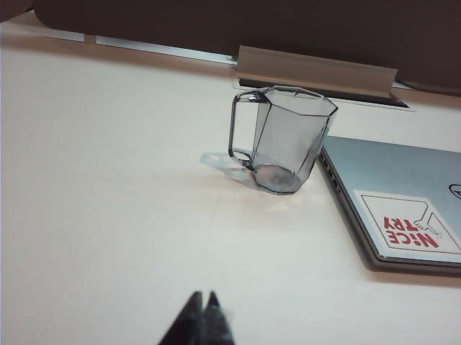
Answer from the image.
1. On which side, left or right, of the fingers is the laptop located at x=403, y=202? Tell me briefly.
Right, judging by the image.
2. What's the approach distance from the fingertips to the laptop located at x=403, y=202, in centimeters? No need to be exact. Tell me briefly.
I'd say 24cm.
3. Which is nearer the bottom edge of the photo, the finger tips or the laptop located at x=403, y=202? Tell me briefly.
The finger tips are nearer the bottom of the photo than the laptop located at x=403, y=202.
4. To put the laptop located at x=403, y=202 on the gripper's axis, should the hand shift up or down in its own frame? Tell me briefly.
Go down.
